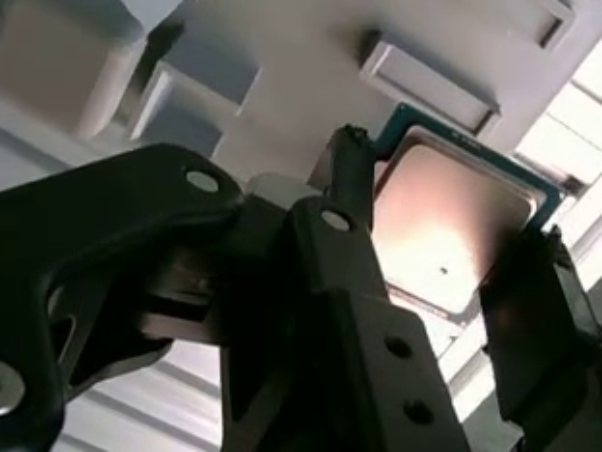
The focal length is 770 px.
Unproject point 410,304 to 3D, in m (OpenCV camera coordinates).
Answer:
(0.023, 0.016, 0.158)

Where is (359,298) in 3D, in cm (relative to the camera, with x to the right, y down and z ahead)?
(0.7, 0.9, 9.3)

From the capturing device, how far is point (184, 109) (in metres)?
0.328

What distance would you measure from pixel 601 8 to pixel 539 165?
0.072 m

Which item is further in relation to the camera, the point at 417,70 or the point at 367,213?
the point at 417,70

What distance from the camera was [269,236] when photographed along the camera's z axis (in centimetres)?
11.4

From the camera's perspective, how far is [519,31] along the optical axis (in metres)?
0.287

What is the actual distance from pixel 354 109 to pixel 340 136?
0.581 feet

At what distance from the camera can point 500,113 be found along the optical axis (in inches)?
12.02

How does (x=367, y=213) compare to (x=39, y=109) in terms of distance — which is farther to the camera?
(x=39, y=109)

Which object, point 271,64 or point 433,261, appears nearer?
point 433,261

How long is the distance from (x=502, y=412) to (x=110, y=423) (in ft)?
1.121

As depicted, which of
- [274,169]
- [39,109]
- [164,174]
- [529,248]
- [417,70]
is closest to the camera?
[164,174]

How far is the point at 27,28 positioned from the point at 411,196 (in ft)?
0.298

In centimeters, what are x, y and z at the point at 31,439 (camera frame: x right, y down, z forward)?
(-2.2, 1.8, 6.6)

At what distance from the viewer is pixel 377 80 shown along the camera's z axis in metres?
0.301

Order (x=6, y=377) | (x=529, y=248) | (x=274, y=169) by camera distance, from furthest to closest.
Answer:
(x=274, y=169) > (x=529, y=248) > (x=6, y=377)

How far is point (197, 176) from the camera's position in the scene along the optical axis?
11.3 cm

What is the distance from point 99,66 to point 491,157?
0.290 feet

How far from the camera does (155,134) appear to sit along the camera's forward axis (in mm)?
306

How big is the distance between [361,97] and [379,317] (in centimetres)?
23.5

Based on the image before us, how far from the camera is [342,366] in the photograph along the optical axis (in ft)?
0.273

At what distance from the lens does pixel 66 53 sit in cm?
17.4
